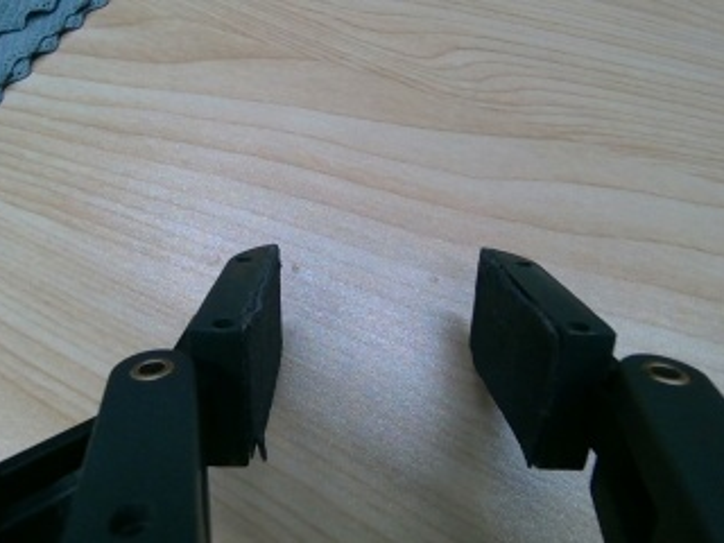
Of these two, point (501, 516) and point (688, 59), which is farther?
point (688, 59)

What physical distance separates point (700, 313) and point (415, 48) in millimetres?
112

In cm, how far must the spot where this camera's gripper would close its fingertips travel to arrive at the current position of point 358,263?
1.1

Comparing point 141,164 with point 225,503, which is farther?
point 141,164

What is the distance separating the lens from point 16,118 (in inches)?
5.44

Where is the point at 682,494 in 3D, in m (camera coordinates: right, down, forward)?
(0.032, 0.022, 0.050)

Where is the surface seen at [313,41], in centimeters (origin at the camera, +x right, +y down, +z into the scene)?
(-1.6, -7.6, 16.1)

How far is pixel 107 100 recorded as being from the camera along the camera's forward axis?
14.3cm

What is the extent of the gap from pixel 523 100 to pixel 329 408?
4.31 inches

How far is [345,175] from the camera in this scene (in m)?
0.133

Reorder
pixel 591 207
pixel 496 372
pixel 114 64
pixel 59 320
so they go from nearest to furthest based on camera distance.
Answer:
1. pixel 496 372
2. pixel 59 320
3. pixel 591 207
4. pixel 114 64

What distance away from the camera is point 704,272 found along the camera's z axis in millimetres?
123

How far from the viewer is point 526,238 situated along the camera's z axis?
12.5 cm

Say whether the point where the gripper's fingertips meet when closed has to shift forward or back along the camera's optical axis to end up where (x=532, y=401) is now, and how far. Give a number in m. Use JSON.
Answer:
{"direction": "back", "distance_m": 0.040}

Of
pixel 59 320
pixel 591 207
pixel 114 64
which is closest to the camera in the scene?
pixel 59 320

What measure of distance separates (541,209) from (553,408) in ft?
0.238

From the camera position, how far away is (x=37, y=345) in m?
0.104

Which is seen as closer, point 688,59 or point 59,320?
point 59,320

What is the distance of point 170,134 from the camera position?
0.138 m

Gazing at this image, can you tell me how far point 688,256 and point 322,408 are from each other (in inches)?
3.84

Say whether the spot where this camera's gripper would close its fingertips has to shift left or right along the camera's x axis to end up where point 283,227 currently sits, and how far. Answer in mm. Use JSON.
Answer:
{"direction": "left", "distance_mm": 23}

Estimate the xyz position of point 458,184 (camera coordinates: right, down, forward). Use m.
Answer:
(0.026, -0.023, 0.133)

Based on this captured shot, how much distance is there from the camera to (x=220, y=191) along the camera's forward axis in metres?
0.128

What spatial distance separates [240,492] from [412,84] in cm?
12.3

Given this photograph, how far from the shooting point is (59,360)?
0.103 meters

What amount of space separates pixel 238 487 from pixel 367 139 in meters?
0.095

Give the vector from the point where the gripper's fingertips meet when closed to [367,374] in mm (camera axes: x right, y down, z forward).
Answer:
(-2, 16, -7)
